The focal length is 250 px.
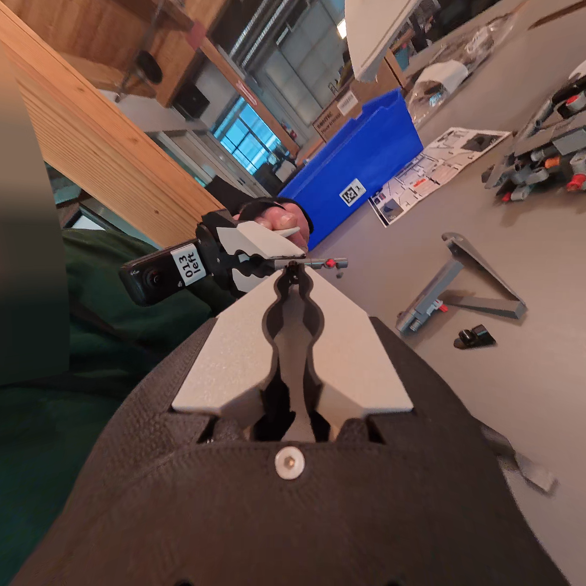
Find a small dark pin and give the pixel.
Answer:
(294, 269)

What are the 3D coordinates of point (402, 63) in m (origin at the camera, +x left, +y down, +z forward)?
(-0.471, -0.990, 1.058)

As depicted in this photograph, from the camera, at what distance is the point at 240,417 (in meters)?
0.07

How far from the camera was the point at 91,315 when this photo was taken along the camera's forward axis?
0.27m

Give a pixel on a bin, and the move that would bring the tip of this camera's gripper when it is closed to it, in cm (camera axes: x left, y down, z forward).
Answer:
(358, 164), offset (-11.1, -20.4, 26.7)

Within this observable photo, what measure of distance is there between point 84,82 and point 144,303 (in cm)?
78.8

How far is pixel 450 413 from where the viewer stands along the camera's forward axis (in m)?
0.06

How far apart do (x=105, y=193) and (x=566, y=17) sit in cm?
95.4

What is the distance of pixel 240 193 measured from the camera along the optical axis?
4.760 ft

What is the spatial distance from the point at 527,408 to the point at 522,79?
1.456 feet

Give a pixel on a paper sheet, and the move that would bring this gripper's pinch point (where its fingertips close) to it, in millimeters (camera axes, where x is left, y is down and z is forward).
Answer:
(434,171), offset (-199, -157, 195)

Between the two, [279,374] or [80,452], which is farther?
[279,374]

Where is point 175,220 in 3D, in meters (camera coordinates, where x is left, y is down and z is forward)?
(0.332, -0.205, 0.695)

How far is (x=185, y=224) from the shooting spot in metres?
0.70

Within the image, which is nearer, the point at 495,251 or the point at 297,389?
the point at 495,251

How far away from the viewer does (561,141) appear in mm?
166

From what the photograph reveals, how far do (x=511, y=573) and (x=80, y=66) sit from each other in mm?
4905

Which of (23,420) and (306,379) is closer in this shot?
(306,379)

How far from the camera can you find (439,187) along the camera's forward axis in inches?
12.30

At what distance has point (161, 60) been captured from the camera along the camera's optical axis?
13.333 ft
